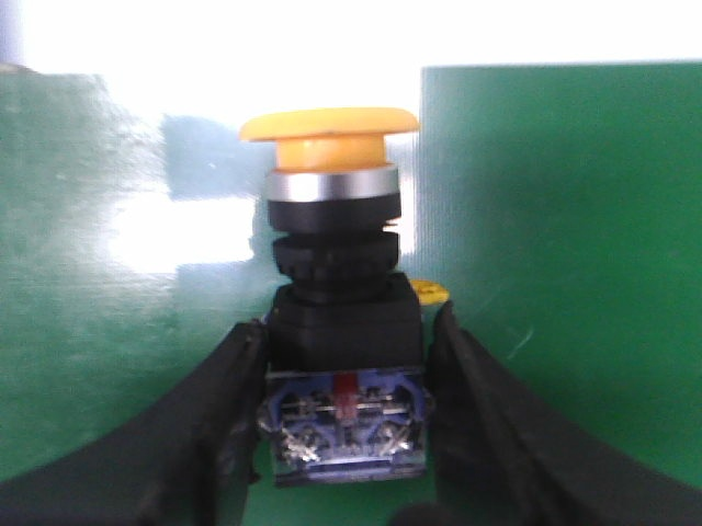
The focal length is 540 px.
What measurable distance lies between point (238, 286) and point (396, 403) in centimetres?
7.2

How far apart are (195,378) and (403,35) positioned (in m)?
0.129

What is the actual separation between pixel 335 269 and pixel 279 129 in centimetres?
3.1

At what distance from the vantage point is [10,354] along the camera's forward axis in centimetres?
17.0

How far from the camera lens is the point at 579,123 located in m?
0.173

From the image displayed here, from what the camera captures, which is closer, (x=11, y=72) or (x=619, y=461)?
(x=619, y=461)

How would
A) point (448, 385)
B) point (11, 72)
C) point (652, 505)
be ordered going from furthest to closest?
point (11, 72)
point (448, 385)
point (652, 505)

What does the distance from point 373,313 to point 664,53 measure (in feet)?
0.457

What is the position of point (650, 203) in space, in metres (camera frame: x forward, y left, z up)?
(0.175, -0.097, 0.011)

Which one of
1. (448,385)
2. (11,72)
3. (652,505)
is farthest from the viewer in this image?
(11,72)

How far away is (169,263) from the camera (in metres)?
0.171

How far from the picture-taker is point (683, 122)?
6.86 inches

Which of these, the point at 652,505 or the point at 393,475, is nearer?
the point at 652,505

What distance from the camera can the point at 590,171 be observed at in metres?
0.174

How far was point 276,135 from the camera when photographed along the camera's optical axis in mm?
113

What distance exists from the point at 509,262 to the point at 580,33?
0.257ft

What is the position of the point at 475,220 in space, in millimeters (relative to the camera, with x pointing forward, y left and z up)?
(174, -40, 6)

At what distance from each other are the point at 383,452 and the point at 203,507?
0.053 meters

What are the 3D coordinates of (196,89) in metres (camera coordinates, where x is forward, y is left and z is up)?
(0.169, 0.048, 0.047)

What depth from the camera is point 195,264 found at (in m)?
0.172

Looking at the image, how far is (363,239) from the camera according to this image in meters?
0.118

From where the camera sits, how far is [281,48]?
172mm

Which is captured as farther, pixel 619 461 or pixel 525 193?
pixel 525 193
